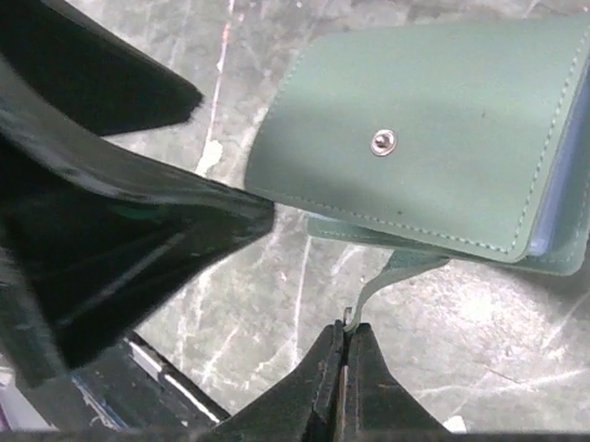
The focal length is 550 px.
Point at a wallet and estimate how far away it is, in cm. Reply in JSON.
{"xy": [431, 139], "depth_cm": 15.7}
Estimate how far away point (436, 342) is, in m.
0.21
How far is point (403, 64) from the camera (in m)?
0.17
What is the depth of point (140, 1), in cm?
29.4
